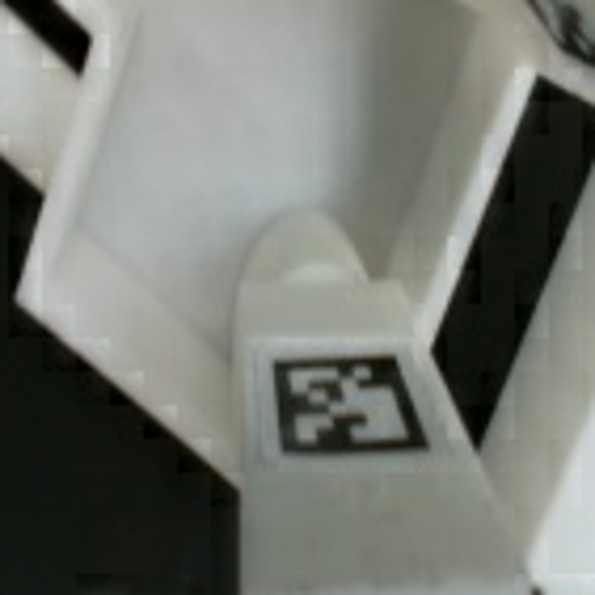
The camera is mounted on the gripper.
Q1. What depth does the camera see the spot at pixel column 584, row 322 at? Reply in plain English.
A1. The distance between the lens and the spot at pixel column 584, row 322 is 6 inches.

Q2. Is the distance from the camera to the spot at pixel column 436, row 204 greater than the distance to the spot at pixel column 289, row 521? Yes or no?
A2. yes

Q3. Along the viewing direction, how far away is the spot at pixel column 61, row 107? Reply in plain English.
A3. The spot at pixel column 61, row 107 sits 5 inches from the camera.

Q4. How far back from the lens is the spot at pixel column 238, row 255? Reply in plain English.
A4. The estimated depth of the spot at pixel column 238, row 255 from the camera is 6 inches.

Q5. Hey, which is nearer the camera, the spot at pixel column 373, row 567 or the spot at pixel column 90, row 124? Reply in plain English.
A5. In this photo, of the spot at pixel column 373, row 567 and the spot at pixel column 90, row 124, the one closer to the camera is the spot at pixel column 373, row 567.

